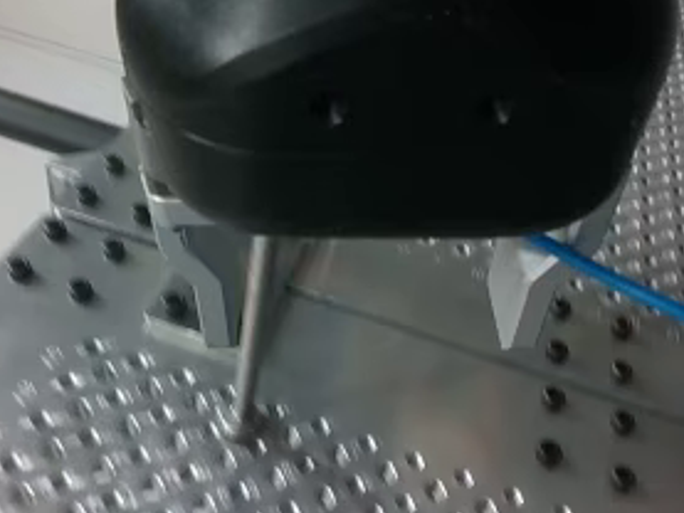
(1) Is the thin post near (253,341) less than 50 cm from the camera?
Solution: yes
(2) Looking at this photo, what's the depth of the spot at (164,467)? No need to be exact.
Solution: 28 cm
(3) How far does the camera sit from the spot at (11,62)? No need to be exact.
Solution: 172 cm
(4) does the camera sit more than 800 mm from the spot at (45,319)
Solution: no
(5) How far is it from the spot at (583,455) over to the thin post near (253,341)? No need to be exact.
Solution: 15 cm
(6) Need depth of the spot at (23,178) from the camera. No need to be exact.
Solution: 146 cm
